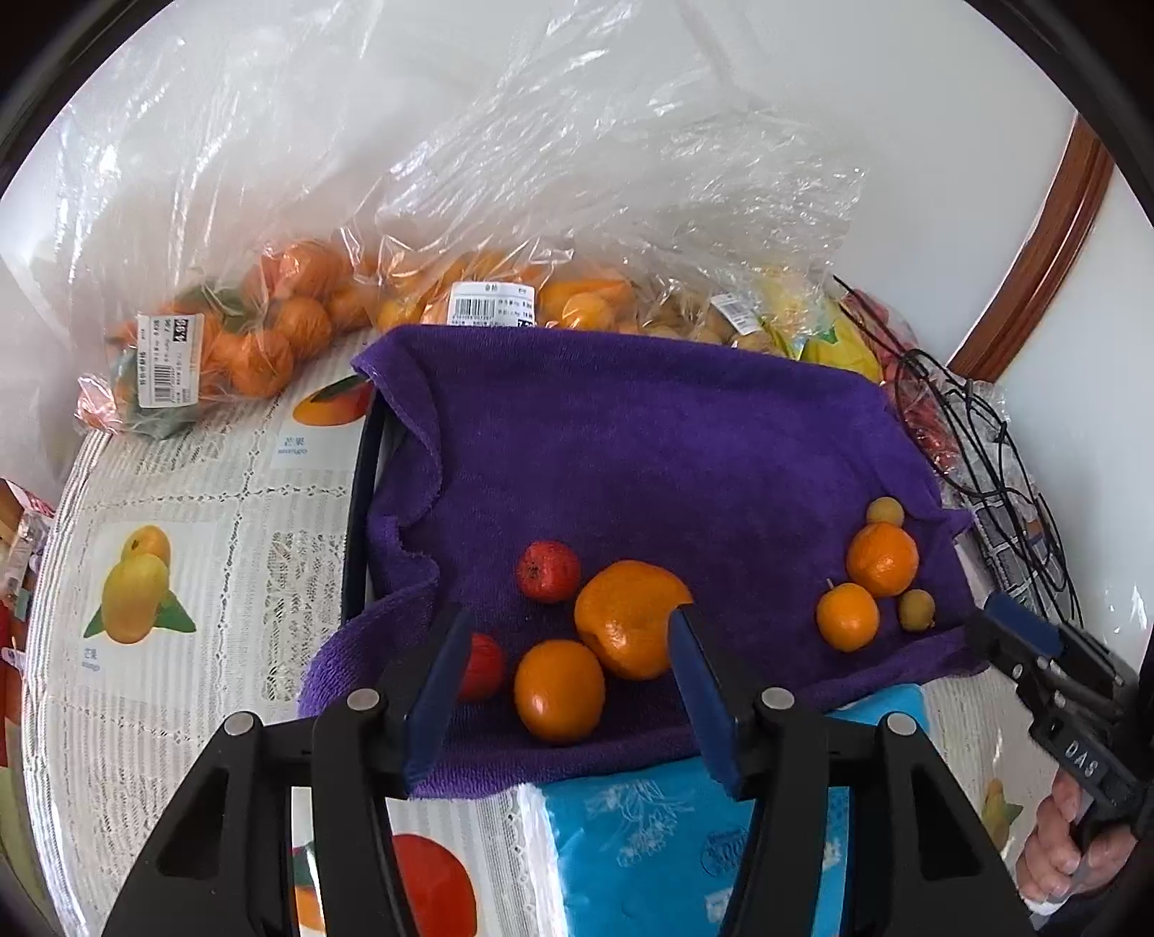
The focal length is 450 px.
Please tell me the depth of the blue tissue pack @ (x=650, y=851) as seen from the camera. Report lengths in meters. 0.086 meters
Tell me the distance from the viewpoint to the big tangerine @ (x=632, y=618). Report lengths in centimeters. 14.5 centimeters
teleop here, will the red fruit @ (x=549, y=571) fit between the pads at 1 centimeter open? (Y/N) N
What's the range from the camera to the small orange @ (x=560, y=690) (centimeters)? 13.4 centimeters
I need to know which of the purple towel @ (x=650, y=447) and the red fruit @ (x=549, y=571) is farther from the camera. the purple towel
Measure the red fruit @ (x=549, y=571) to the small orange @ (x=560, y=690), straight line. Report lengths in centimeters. 4.7 centimeters
